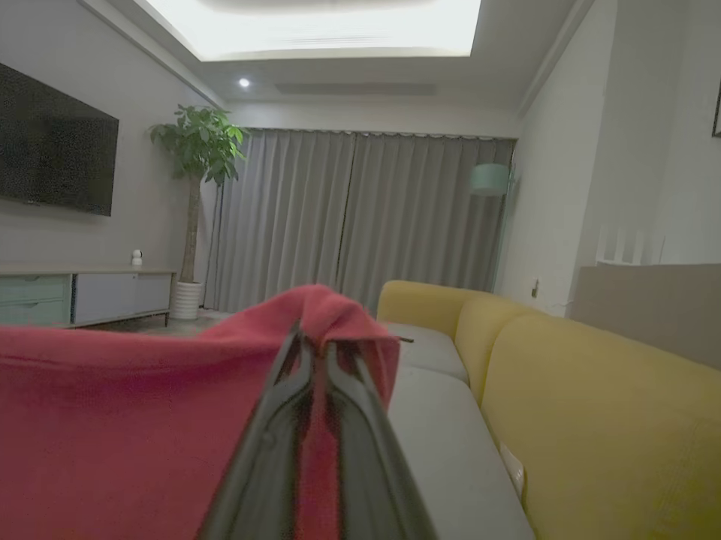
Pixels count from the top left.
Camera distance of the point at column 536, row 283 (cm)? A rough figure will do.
Around 223 centimeters.
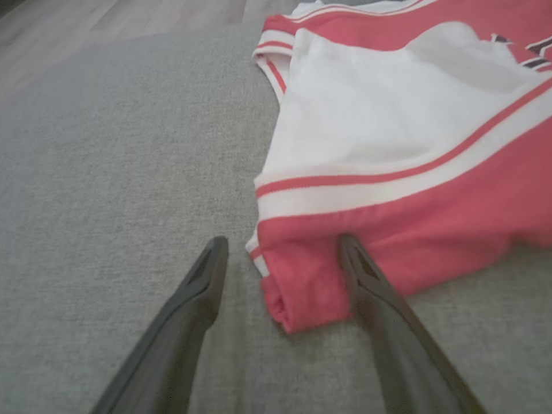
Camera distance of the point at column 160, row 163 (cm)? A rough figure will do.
Around 15 centimeters.
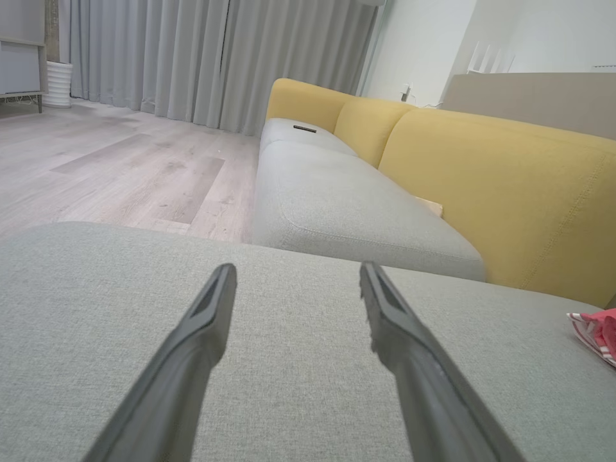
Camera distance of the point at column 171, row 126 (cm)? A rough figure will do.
Around 309 centimeters.
